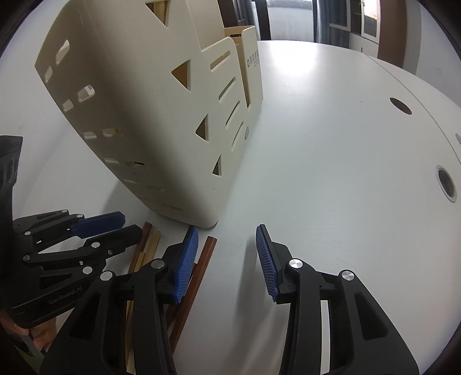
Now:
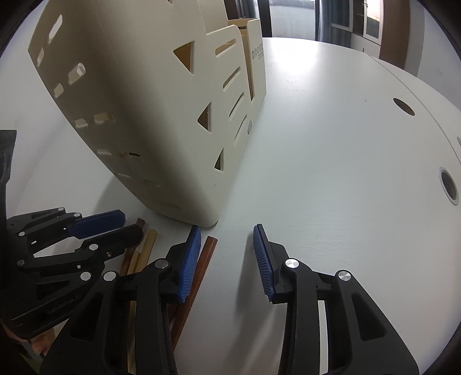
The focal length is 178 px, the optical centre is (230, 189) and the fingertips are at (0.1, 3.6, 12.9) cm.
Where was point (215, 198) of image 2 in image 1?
[214, 200]
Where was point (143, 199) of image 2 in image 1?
[147, 202]
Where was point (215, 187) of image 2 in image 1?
[214, 191]
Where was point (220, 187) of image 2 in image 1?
[219, 191]
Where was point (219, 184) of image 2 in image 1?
[218, 188]
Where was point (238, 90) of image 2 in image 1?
[233, 100]
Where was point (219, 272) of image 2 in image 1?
[219, 272]
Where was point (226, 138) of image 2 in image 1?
[223, 145]
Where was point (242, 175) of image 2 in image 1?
[241, 179]
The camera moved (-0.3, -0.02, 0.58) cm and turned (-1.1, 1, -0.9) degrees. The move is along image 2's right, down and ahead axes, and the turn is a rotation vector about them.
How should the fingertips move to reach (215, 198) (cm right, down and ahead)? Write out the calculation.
In image 1: (214, 200)
Lens distortion: small
With the camera's turn undone = (214, 200) rotated by (1.1, -1, 0.9) degrees = (211, 196)
Disparity in x = 211 - 215 = -4 px, too small to triangulate
Estimated depth ≈ 11.5 cm
Right of the camera = (x - centre x) × depth / focal length = (215 - 230) × 11.5 / 178 = -1.0 cm
Down from the camera = (y - centre y) × depth / focal length = (198 - 189) × 11.5 / 178 = 0.6 cm
From the fingertips = (right, down, depth) - fingertips = (-1.0, 0.6, 11.5) - (0.1, 3.6, 12.9) = (-1.1, -3.0, -1.4) cm
Is that point where the fingertips would close? no
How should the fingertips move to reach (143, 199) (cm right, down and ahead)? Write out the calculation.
In image 1: (147, 202)
Lens distortion: small
With the camera's turn undone = (147, 202) rotated by (1.1, -1, 0.9) degrees = (143, 197)
Disparity in y = 197 - 199 = -2 px, too small to triangulate
Estimated depth ≈ 11.9 cm
Right of the camera ≈ -6.3 cm
Down from the camera ≈ 0.8 cm
From the fingertips = (right, down, depth) - fingertips = (-6.3, 0.8, 11.9) - (0.1, 3.6, 12.9) = (-6.4, -2.8, -1.0) cm
Is that point where the fingertips would close? no
